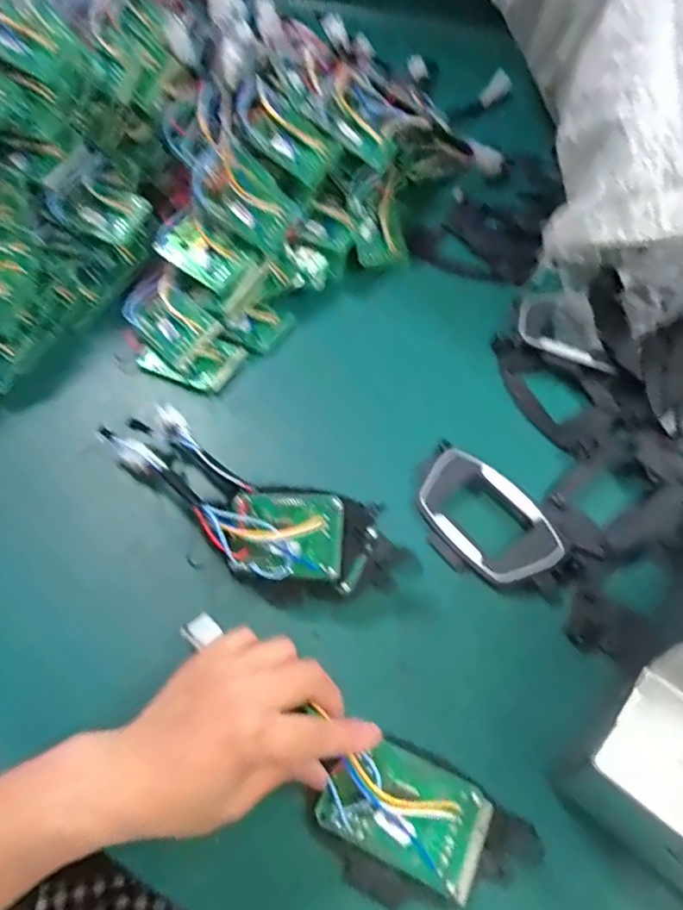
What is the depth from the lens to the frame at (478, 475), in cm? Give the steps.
Edges: (427, 469), (554, 567)
Physical span parallel to the image plane ≈ 10.6 cm
Span in pixels = √((554 − 427)² + (567 − 469)²) = 160 px
Focal length ≈ 600 px
Distance = focal length × physical span / span in pixels = 600 × 10.6 / 160 = 39.8 cm
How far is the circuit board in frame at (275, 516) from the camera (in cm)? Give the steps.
Edges: (99, 427), (396, 569)
Physical span parallel to the image plane ≈ 21.8 cm
Span in pixels = √((396 − 99)² + (569 − 427)²) = 329 px
Distance = focal length × physical span / span in pixels = 600 × 21.8 / 329 = 39.8 cm
